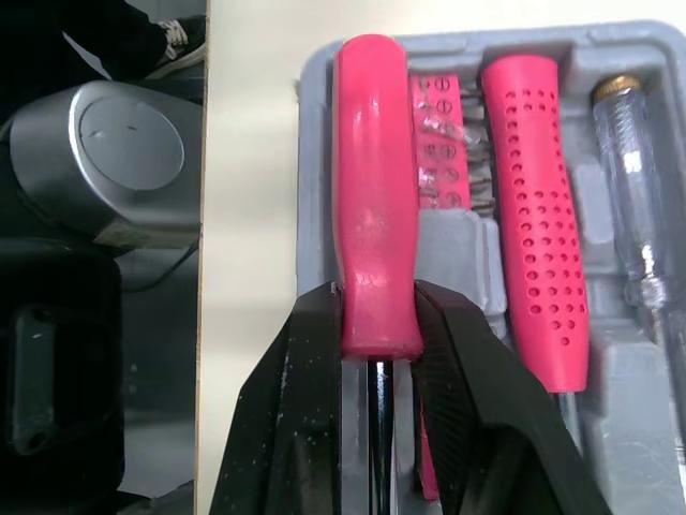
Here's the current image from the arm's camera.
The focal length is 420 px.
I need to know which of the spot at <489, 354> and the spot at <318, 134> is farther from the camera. the spot at <318, 134>
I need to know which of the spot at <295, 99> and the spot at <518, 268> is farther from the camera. the spot at <295, 99>
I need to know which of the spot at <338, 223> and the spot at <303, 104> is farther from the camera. the spot at <303, 104>
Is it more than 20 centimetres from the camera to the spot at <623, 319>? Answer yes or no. no
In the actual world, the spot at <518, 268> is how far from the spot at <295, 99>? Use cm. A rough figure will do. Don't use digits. ten centimetres
